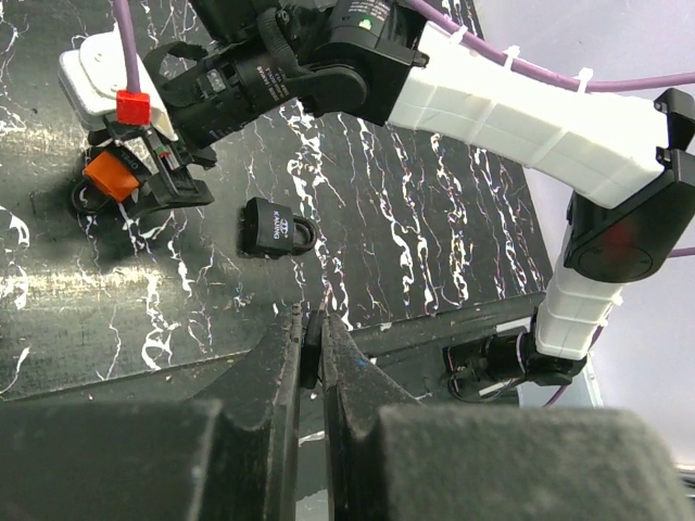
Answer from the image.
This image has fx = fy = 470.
Can you tell how far point (20,201) is from the camera? Measure in inches.
15 in
Camera-wise, point (174,344) or point (580,190), which is closer?
Point (580,190)
Need the camera-distance difference: point (620,259) minus point (217,384). Measure in inches.
11 in
What's the length of the vector from point (217,384) to point (620,259)? Measure in inches.
15 in
I'm trying to tell which is farther from the camera, point (536,439) or point (444,126).
Point (444,126)
Point (444,126) to point (536,439), how far? Measure in inches.
13 in
